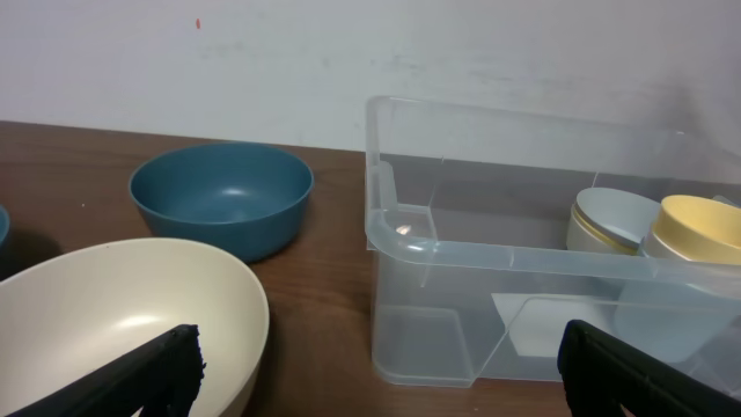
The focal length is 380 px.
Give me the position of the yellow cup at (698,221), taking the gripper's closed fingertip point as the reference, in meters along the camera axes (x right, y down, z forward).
0.235, -0.025, 0.172
